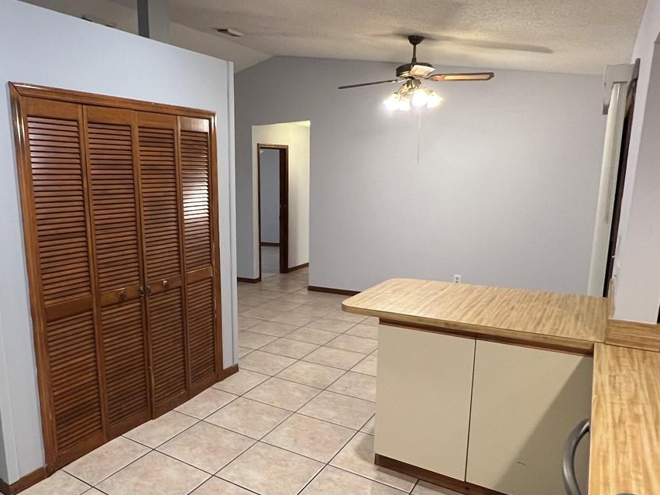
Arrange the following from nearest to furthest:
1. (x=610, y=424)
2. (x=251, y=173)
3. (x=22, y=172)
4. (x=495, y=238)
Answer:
(x=610, y=424), (x=22, y=172), (x=495, y=238), (x=251, y=173)

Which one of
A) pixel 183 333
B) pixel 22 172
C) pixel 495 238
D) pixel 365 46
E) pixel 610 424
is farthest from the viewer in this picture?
pixel 495 238

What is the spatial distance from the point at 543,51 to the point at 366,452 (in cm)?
325

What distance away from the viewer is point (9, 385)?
2.05m

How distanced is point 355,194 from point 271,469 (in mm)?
4229

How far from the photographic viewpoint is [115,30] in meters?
2.49

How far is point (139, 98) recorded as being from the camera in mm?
2713

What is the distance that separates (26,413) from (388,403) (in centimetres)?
180

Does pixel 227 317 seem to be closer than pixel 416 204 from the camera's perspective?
Yes

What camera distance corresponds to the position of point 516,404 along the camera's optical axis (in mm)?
2356

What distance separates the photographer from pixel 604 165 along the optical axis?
332cm

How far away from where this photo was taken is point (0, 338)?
6.56 feet

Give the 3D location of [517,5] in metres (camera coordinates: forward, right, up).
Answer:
(2.97, 0.91, 1.25)

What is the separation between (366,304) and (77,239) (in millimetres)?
1498

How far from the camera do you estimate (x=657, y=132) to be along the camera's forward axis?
2.07 metres

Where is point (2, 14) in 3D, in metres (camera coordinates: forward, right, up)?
(1.94, -1.41, 1.01)

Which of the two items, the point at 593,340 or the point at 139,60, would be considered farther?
the point at 139,60

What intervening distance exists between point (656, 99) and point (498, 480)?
1.65 metres

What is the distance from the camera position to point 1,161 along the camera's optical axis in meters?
1.97

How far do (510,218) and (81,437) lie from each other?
189 inches

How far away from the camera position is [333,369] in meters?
4.03

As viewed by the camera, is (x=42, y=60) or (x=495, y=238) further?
(x=495, y=238)

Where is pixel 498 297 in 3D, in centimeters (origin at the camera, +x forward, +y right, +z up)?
(284, 82, -27)
